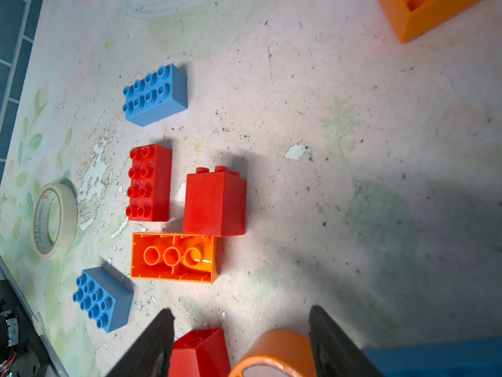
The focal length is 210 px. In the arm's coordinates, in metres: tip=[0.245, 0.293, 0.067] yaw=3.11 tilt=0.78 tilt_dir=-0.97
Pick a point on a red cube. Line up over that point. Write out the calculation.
Red cube: pixel (215, 198)
Spot straight below the gripper: (277, 287)
Gap right in the picture ~ -0.029 m
Gap up in the picture ~ 0.053 m
Picture right, in the arm's axes = (cos(yaw), sin(yaw)) = (cos(3.11), sin(3.11)) = (-1.000, 0.032)
Picture up, in the arm's axes = (-sin(yaw), cos(yaw)) = (-0.032, -1.000)
Move = gap right * picture right + gap up * picture up = -0.029 * (-1.000, 0.032) + 0.053 * (-0.032, -1.000) = (0.027, -0.054) m
New position = tip + move = (0.245, 0.293) + (0.027, -0.054) = (0.272, 0.239) m
Distance to move = sqrt(0.027**2 + (-0.054)**2) = 0.060 m
Lined up already (within 0.02 m)? 0.060 >= 0.02, so no
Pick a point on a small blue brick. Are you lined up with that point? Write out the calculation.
Small blue brick: pixel (104, 297)
Spot straight below the gripper: (277, 287)
Gap right in the picture ~ -0.169 m
Gap up in the picture ~ -0.027 m
Picture right, in the arm's axes = (cos(yaw), sin(yaw)) = (cos(3.11), sin(3.11)) = (-1.000, 0.032)
Picture up, in the arm's axes = (-sin(yaw), cos(yaw)) = (-0.032, -1.000)
Move = gap right * picture right + gap up * picture up = -0.169 * (-1.000, 0.032) + (-0.027) * (-0.032, -1.000) = (0.170, 0.022) m
New position = tip + move = (0.245, 0.293) + (0.170, 0.022) = (0.415, 0.315) m
Distance to move = sqrt(0.170**2 + 0.022**2) = 0.171 m
Lined up (within 0.02 m)? 0.171 >= 0.02, so no
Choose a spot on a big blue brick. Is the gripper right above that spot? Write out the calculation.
Big blue brick: pixel (156, 96)
Spot straight below the gripper: (277, 287)
Gap right in the picture ~ -0.103 m
Gap up in the picture ~ 0.145 m
Picture right, in the arm's axes = (cos(yaw), sin(yaw)) = (cos(3.11), sin(3.11)) = (-1.000, 0.032)
Picture up, in the arm's axes = (-sin(yaw), cos(yaw)) = (-0.032, -1.000)
Move = gap right * picture right + gap up * picture up = -0.103 * (-1.000, 0.032) + 0.145 * (-0.032, -1.000) = (0.098, -0.148) m
New position = tip + move = (0.245, 0.293) + (0.098, -0.148) = (0.343, 0.145) m
Distance to move = sqrt(0.098**2 + (-0.148)**2) = 0.178 m
Lined up (within 0.02 m)? 0.178 >= 0.02, so no
